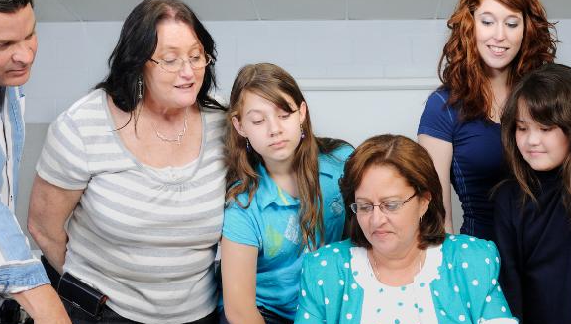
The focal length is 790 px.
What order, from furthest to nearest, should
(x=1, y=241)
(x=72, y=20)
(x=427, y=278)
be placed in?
(x=72, y=20) → (x=427, y=278) → (x=1, y=241)

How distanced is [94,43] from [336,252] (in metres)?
4.44

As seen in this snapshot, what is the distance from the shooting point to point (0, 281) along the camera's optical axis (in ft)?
4.18

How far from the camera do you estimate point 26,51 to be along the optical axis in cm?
149

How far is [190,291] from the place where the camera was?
1896 millimetres

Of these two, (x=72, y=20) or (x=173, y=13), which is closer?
(x=173, y=13)

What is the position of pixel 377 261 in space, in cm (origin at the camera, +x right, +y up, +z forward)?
(20, -21, 169)

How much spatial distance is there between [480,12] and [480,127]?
0.93ft

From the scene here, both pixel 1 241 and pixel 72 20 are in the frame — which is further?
pixel 72 20

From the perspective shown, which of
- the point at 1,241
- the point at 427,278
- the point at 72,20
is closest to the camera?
the point at 1,241

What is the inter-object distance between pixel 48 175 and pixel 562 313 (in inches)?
47.2

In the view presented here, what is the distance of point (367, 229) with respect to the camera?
1.66 m

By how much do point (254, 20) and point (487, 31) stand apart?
3.92 m

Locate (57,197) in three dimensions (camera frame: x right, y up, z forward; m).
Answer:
(-0.54, -0.08, 1.89)

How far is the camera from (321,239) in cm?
185

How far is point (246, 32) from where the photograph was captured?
224 inches

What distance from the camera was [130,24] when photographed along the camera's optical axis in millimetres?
1814

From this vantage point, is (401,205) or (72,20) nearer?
(401,205)

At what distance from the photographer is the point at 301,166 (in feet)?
6.08

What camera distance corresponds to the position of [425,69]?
5.67 m

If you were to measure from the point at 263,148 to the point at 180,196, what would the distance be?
225 millimetres

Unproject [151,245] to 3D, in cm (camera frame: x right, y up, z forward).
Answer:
(-31, -19, 186)

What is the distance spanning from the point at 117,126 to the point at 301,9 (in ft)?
12.3
